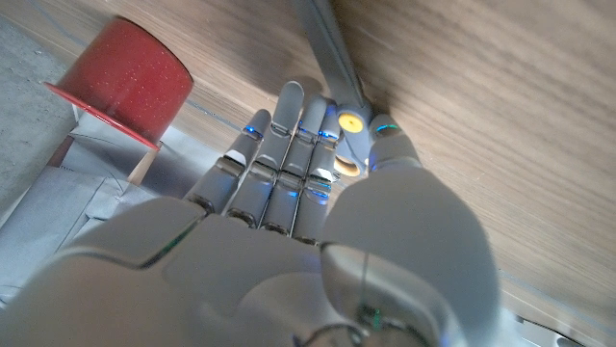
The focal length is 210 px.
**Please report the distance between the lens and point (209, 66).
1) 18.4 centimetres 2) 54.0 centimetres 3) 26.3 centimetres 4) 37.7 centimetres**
1)

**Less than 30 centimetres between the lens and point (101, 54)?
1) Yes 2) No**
1)

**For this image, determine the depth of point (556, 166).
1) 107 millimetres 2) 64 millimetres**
1)

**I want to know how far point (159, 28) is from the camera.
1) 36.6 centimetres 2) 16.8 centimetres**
2)

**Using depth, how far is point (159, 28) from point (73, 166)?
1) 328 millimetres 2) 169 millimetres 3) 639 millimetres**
3)

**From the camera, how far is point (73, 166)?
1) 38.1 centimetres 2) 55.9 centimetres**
2)

